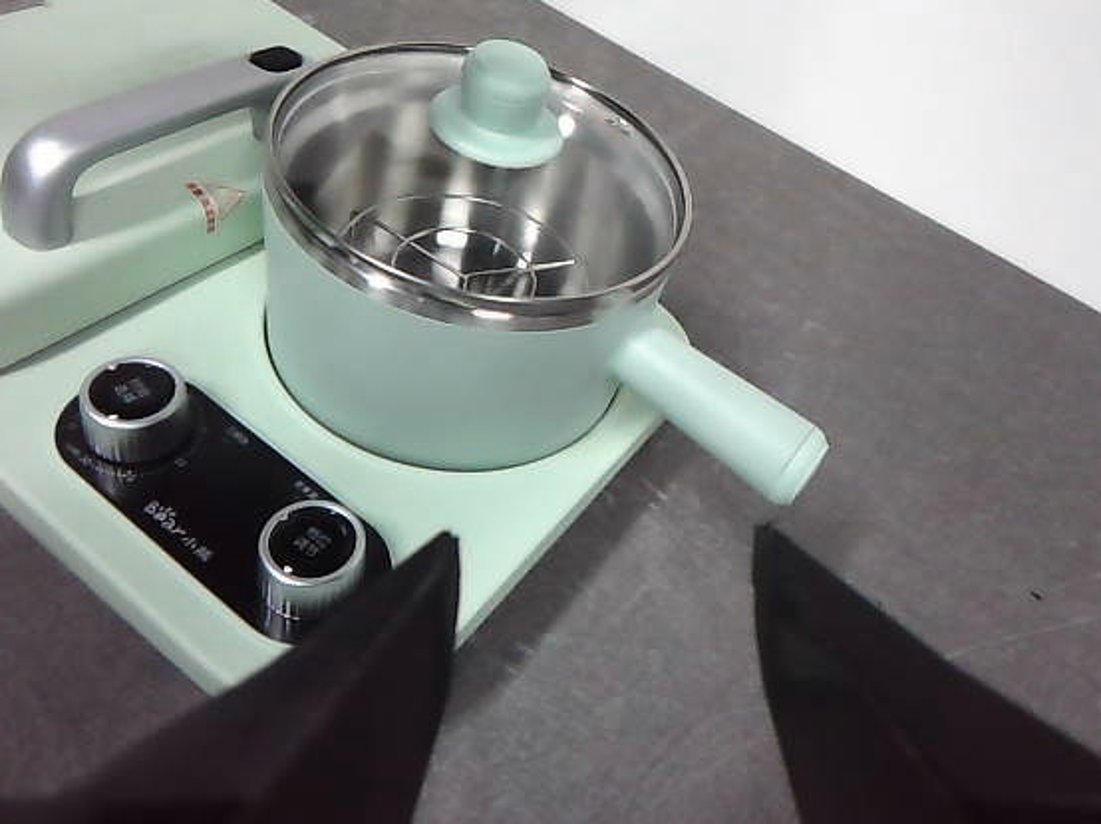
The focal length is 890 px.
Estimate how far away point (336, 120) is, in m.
0.345
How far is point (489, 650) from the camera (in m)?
0.356
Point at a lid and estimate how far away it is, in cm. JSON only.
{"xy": [462, 219], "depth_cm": 38.6}
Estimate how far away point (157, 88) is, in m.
0.342
